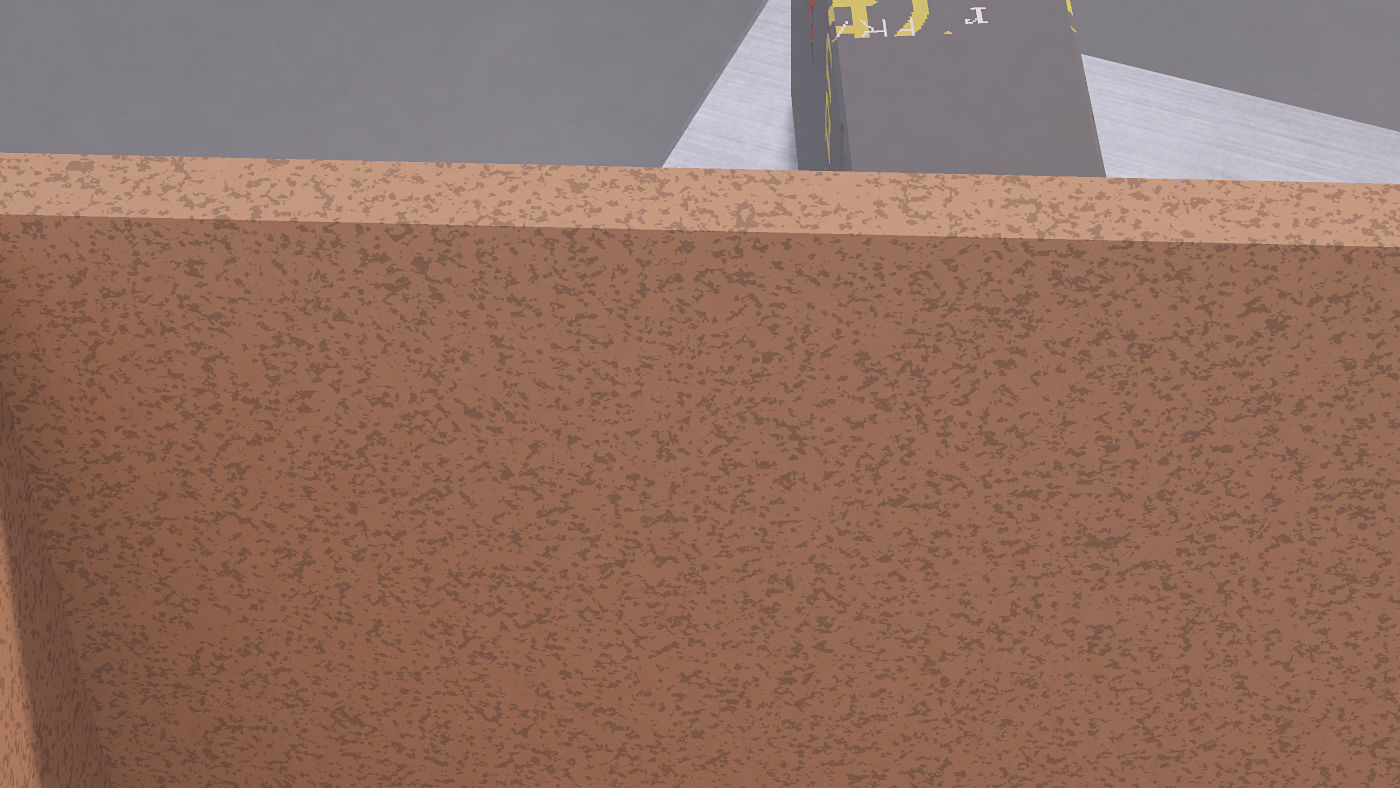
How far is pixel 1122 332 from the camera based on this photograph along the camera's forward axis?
31.0cm

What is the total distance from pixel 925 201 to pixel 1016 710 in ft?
0.26

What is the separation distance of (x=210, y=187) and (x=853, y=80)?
15.3 cm

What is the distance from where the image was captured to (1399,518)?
1.078 feet

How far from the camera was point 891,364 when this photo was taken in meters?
0.32

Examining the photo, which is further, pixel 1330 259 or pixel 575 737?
pixel 575 737

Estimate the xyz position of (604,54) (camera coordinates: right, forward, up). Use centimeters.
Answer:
(-5.9, 180.1, 20.8)

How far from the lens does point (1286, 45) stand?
5.886ft

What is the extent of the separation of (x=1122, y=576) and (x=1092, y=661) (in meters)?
0.02

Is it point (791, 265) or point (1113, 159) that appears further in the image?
point (1113, 159)

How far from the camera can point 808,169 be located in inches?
20.77

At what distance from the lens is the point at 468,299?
31.2 centimetres

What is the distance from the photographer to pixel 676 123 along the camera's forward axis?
175.4 centimetres

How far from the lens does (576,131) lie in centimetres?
175.1

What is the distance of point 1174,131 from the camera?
1.869ft

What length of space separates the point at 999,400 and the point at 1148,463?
0.02 m

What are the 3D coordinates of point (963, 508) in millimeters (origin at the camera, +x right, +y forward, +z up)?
(30, 331, -13)

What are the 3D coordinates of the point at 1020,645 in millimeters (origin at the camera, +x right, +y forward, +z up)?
(38, 348, -30)

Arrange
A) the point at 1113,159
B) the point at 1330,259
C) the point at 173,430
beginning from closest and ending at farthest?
the point at 1330,259 → the point at 173,430 → the point at 1113,159

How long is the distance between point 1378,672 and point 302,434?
0.13 meters

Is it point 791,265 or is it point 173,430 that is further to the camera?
point 173,430

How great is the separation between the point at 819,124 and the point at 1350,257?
0.643 ft

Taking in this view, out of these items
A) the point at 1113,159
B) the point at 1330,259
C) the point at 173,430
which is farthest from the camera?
the point at 1113,159
